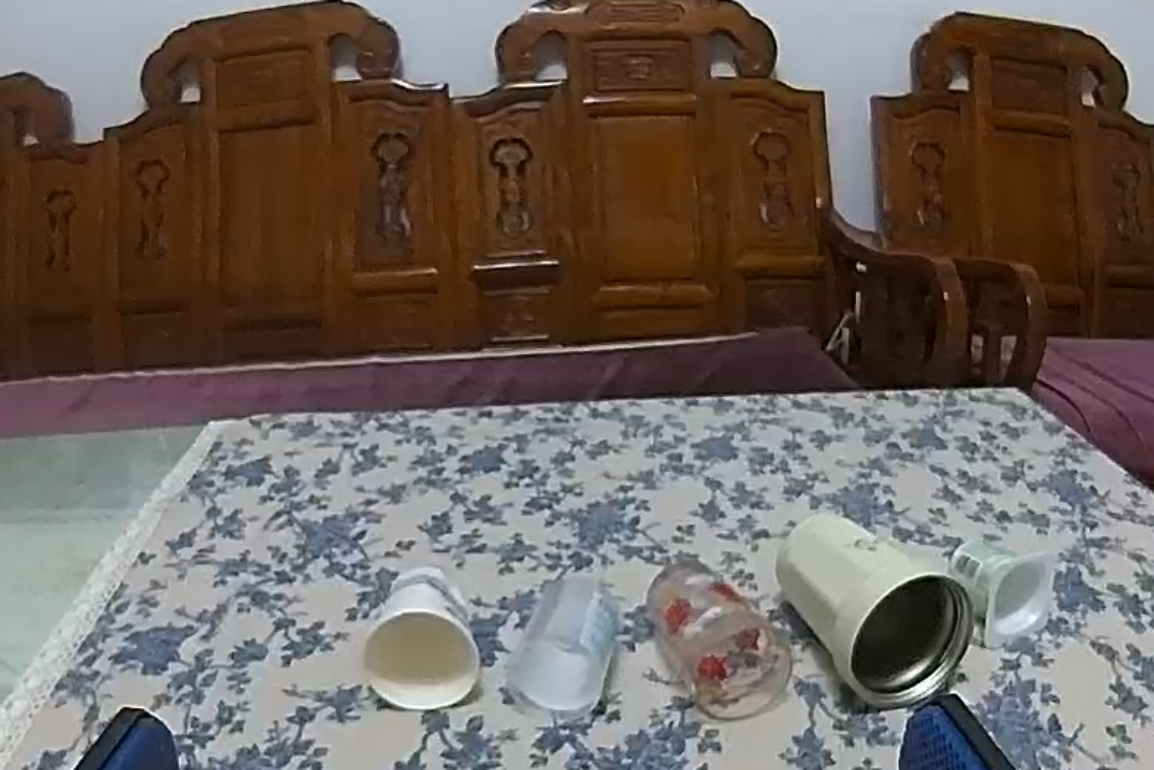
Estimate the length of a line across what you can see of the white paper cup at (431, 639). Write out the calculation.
Physical size ≈ 6.5 cm
Edges: (366, 639), (473, 639)
Size in pixels = 473 - 366 = 107 px
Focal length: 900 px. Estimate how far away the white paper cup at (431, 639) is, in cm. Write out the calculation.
Distance = focal length × physical size / size in pixels = 900 × 6.5 / 107 = 54.7 cm
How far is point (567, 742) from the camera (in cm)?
51.1
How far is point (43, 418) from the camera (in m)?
1.427
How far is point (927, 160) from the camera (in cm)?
160.0
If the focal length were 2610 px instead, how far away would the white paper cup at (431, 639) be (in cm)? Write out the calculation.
Distance = focal length × physical size / size in pixels = 2610 × 6.5 / 107 = 158.6 cm
